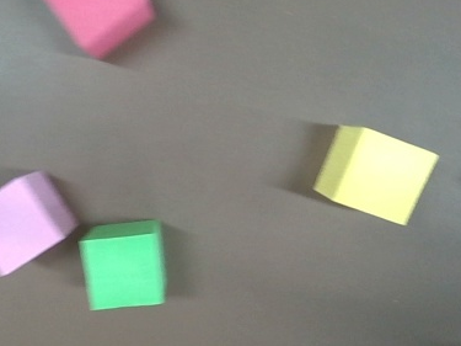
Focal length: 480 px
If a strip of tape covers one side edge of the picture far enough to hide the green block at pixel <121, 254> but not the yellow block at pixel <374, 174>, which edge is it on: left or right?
Left.
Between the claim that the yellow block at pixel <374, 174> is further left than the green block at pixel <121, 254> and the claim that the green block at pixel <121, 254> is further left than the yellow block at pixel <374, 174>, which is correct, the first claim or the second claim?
The second claim.
